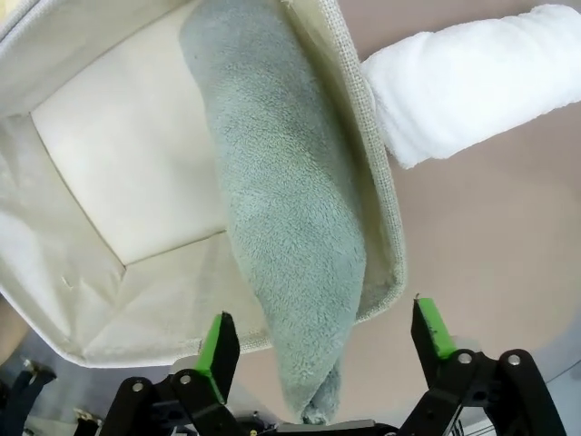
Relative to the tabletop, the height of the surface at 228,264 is 5.8 cm.
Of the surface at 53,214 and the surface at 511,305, the surface at 511,305 is lower.
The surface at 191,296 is 8.4 cm above the tabletop.
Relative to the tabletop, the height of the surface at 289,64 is 6.3 cm.
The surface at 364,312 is 13.7 cm above the tabletop.
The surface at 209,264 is 5.1 cm above the tabletop.
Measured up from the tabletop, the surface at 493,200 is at 0.0 cm.
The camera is 26.3 cm above the tabletop.
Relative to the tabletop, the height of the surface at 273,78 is 7.7 cm.
